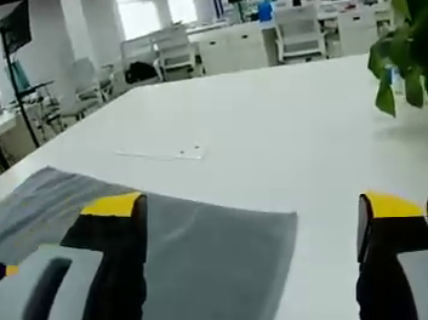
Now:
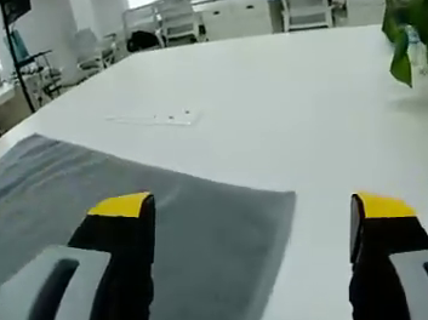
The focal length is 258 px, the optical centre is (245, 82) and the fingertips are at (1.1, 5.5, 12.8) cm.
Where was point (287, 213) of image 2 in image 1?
[290, 231]
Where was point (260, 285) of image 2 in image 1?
[270, 295]
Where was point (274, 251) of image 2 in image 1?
[281, 265]
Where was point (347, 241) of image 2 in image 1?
[354, 242]
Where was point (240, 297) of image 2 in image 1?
[253, 306]
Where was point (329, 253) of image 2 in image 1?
[328, 262]
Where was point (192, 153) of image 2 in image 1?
[204, 184]
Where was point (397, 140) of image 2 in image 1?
[381, 164]
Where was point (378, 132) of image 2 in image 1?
[365, 159]
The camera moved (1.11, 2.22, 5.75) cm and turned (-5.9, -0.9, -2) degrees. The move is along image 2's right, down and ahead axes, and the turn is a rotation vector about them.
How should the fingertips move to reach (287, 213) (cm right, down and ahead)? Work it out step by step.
Same point in image 1: (290, 231)
Lens distortion: too large to triangulate
Estimated depth: about 23.6 cm
Right of the camera: about 4.3 cm
Down from the camera: about 13.3 cm
Offset = (right, down, depth) - fingertips = (4.3, 13.3, 23.6) - (1.1, 5.5, 12.8) = (3.2, 7.8, 10.8) cm
Would the fingertips close on that exact spot? no
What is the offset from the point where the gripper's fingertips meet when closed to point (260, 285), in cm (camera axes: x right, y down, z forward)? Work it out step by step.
Same point in image 1: (270, 295)
Lens distortion: too large to triangulate
Estimated depth: about 16.5 cm
Right of the camera: about 1.2 cm
Down from the camera: about 16.9 cm
Offset = (right, down, depth) - fingertips = (1.2, 16.9, 16.5) - (1.1, 5.5, 12.8) = (0.1, 11.4, 3.7) cm
Would the fingertips close on that exact spot? no
